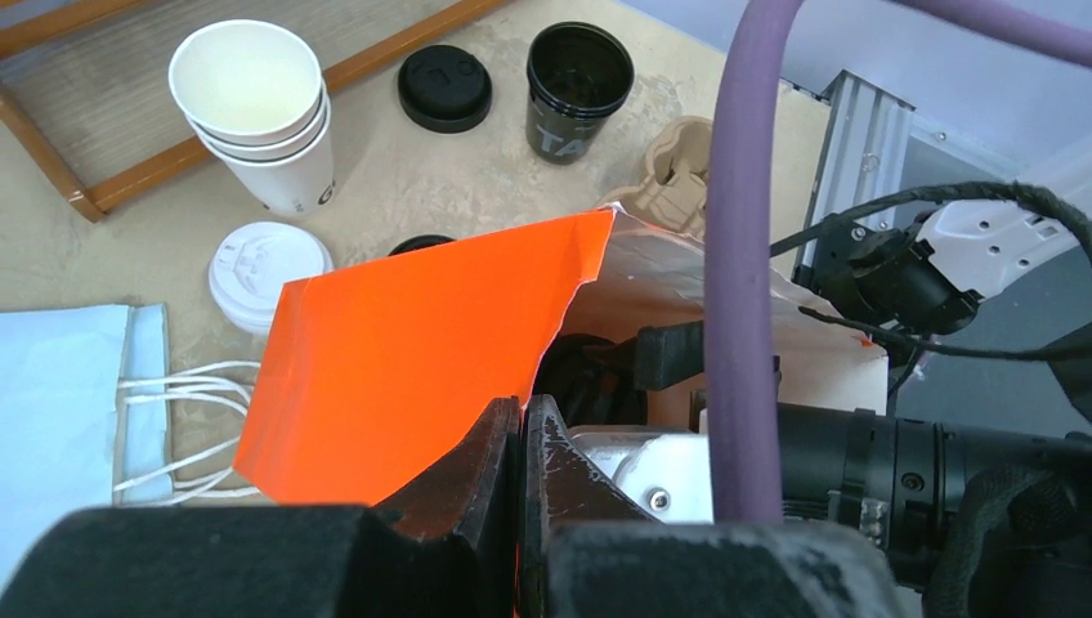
Query: Could you check which is nearer to the camera, the white lid at pixel (267, 256) or the orange paper bag at pixel (411, 335)?
Result: the orange paper bag
Query: Looking at the picture, what's the actual width of the black cup at pixel (578, 58) (cm)?
Result: about 10.9 centimetres
Query: Please tell me the depth of the black cup at pixel (578, 58) as seen from the camera. Report lengths in cm.
Result: about 47.8 centimetres
